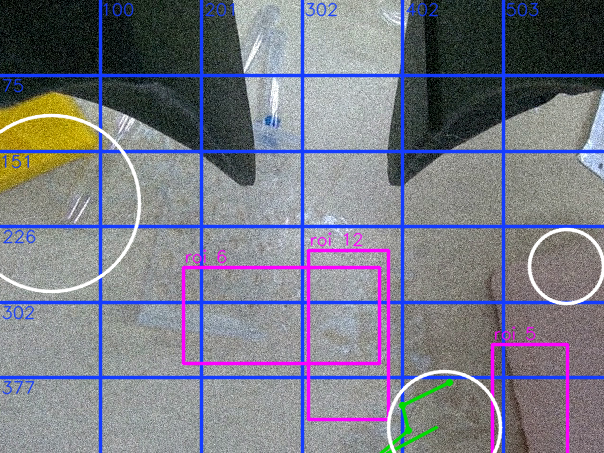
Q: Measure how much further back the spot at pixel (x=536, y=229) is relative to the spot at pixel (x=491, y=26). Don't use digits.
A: thirty-one centimetres
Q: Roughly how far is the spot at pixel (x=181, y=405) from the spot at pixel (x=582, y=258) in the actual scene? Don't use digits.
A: twenty-eight centimetres
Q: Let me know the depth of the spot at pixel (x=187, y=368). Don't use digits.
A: twenty-seven centimetres
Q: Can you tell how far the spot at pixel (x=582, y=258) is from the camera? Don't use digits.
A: twenty-seven centimetres
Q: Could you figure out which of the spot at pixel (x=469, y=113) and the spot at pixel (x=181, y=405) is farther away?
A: the spot at pixel (x=181, y=405)
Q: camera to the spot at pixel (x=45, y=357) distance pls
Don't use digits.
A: twenty-five centimetres
